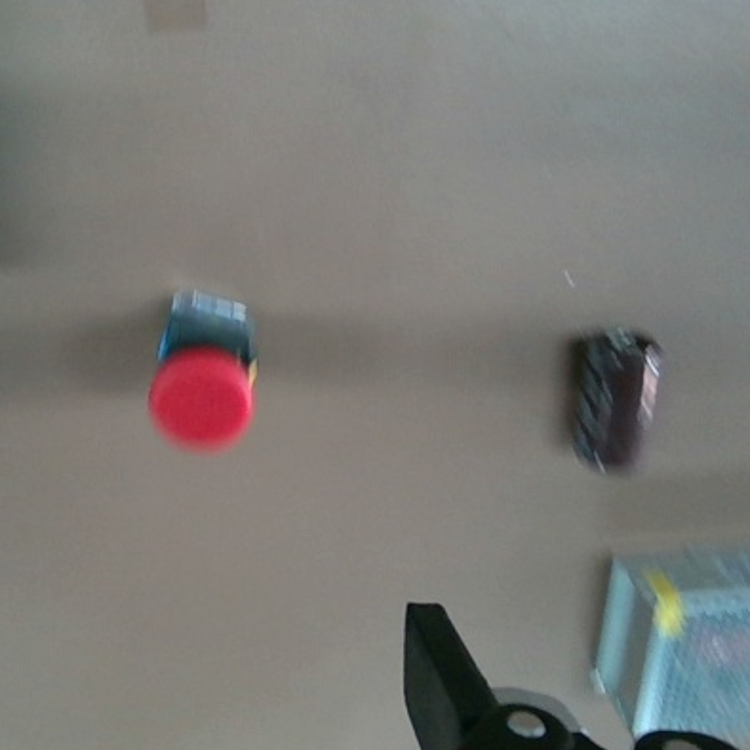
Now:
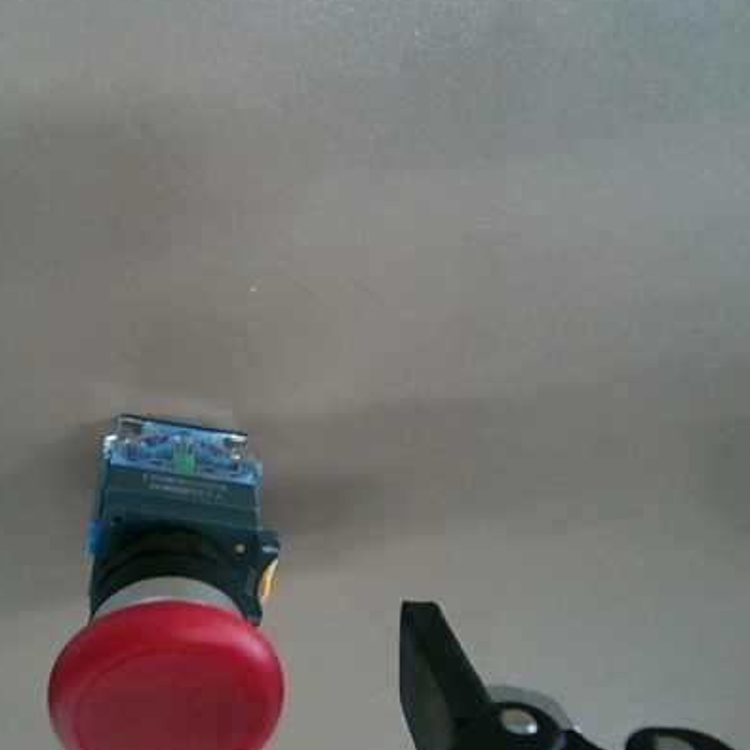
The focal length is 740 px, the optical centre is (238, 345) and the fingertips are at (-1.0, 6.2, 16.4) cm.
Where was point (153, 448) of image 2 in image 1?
[198, 304]
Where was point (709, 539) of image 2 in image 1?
[504, 413]
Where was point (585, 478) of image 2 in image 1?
[435, 367]
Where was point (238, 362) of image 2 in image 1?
[248, 267]
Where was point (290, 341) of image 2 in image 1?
[277, 261]
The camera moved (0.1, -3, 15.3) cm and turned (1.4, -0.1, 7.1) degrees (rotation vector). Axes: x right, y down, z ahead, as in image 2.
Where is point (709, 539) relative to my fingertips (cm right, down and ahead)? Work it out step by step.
In image 1: (504, 413)
Lens distortion: small
With the camera's turn undone = (504, 413) rotated by (-1.4, 0.1, -7.1) degrees = (513, 398)
Shift in x = 513 - 709 = -196 px
Pixels from centre = 513 - 238 = 275 px
Depth = (focal length * move right - pixels from centre * move ahead) / shift = (740 * 0.1 - 275 * 15.3) / (-196) = (74 - 4207.5) / (-196) = -4133.5 / (-196) = 21.1 cm
Right of the camera: about 13.6 cm
Down from the camera: about 5.6 cm
From the fingertips = (right, down, depth) - fingertips = (13.6, 5.6, 21.1) - (-1.0, 6.2, 16.4) = (14.6, -0.6, 4.7) cm
Between the fingers? no
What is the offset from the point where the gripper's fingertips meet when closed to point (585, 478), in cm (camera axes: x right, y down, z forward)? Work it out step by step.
In image 1: (435, 367)
Lens distortion: small
With the camera's turn undone = (435, 367) rotated by (-1.4, 0.1, -7.1) degrees = (439, 360)
Shift in x = 439 - 585 = -146 px
Pixels from centre = 439 - 238 = 201 px
Depth = (focal length * move right - pixels from centre * move ahead) / shift = (740 * 0.1 - 201 * 15.3) / (-146) = (74 - 3075.3) / (-146) = -3001.3 / (-146) = 20.6 cm
Right of the camera = (x - centre x) * depth / focal length = (585 - 238) * 20.6 / 740 = 9.7 cm
Down from the camera = (y - centre y) * depth / focal length = (478 - 345) * 20.6 / 740 = 3.7 cm
From the fingertips = (right, down, depth) - fingertips = (9.7, 3.7, 20.6) - (-1.0, 6.2, 16.4) = (10.7, -2.5, 4.2) cm
Between the fingers? no
